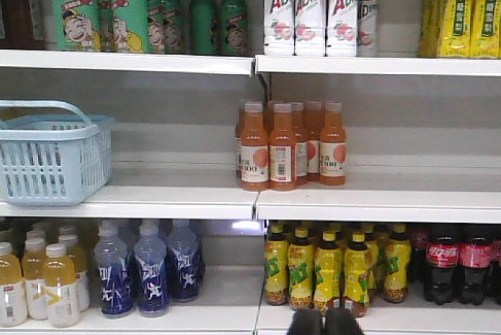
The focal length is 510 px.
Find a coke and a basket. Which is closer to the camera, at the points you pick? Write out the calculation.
Coke: pixel (442, 237), depth: about 124.5 cm
Basket: pixel (51, 158), depth: about 97.7 cm
Compare the depths: 97.7 < 124.5
Closer: basket
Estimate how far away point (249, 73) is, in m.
0.973
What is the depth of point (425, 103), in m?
1.350
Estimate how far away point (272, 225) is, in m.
1.212
